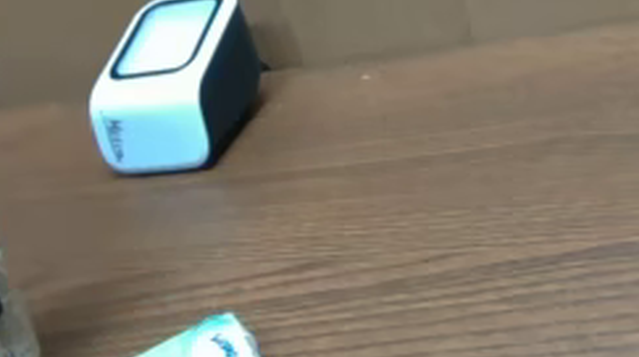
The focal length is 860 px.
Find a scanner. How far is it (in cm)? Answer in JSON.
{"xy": [169, 82], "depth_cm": 57.0}
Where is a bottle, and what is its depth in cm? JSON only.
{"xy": [9, 355], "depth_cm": 36.1}
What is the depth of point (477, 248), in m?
0.43
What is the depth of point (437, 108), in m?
0.58
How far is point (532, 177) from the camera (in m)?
0.47
